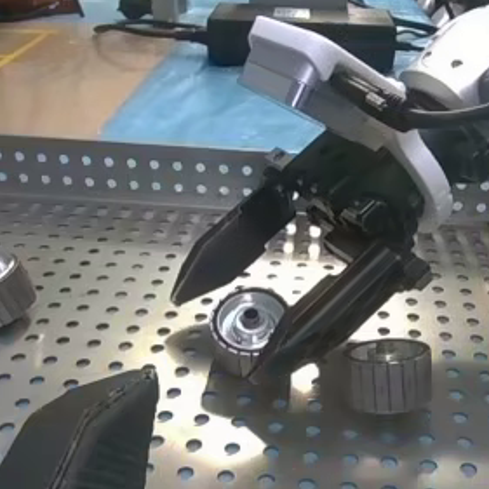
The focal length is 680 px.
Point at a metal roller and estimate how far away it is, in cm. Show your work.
Position in the image: (387, 371)
Opposite edges: (348, 377), (430, 377)
Apparent size = 430 - 348 = 82 px
Real size ~ 3.1 cm
Distance from the camera = focal length * real size / apparent size = 680 * 3.1 / 82 = 25.7 cm
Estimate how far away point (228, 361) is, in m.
0.283
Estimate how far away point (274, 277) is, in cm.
36.3
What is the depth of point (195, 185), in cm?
42.4
